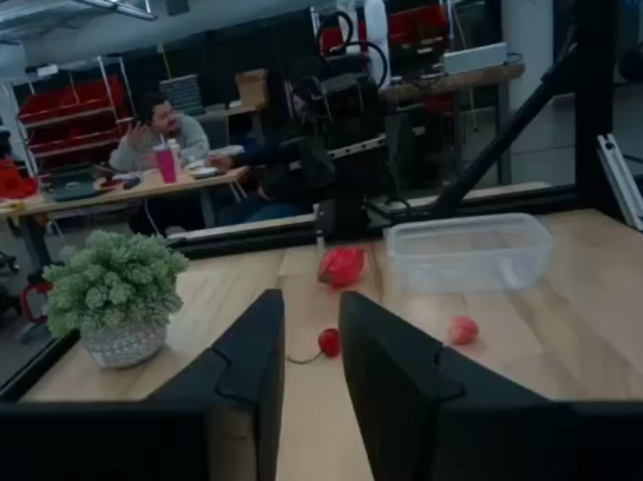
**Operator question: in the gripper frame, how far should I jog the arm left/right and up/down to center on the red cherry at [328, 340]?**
0.044 metres right / 0.190 metres down.

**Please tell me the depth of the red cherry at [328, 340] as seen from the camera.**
0.439 metres.

